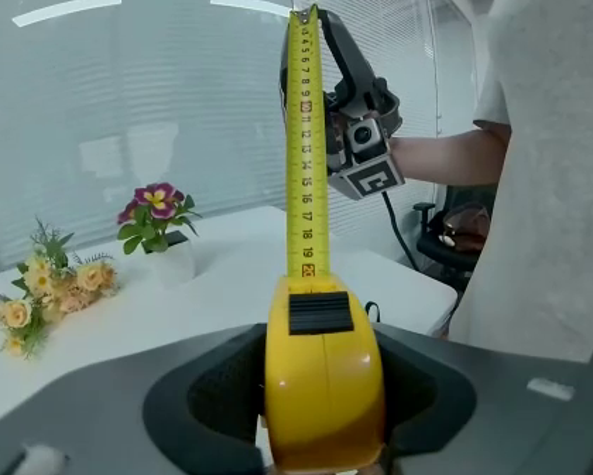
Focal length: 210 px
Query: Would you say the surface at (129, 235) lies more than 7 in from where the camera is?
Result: Yep
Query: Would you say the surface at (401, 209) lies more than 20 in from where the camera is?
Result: Yep
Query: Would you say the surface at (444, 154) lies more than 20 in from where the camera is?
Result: Nope
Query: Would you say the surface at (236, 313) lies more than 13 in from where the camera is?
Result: Nope
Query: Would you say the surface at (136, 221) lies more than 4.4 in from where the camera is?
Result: Yep
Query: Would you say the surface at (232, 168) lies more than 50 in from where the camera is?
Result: Nope
